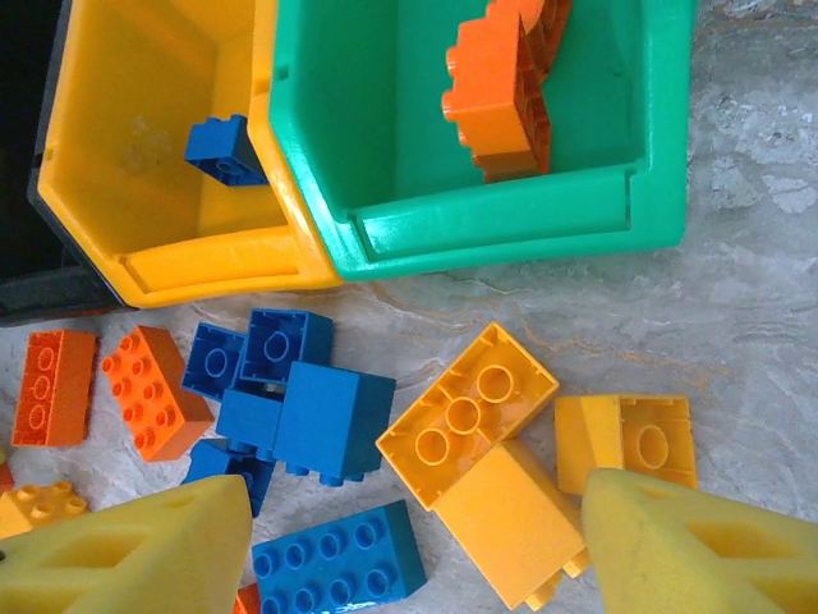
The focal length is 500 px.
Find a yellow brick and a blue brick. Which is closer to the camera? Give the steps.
Yellow brick: pixel (504, 511), depth ≈ 15.4 cm
Blue brick: pixel (359, 562), depth ≈ 18.2 cm
Depths: 15.4 < 18.2
Closer to the camera: yellow brick
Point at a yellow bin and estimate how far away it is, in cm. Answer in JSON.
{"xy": [155, 67], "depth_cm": 25.6}
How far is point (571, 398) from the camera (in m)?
0.165
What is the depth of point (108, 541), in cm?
7.2
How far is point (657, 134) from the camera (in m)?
0.134
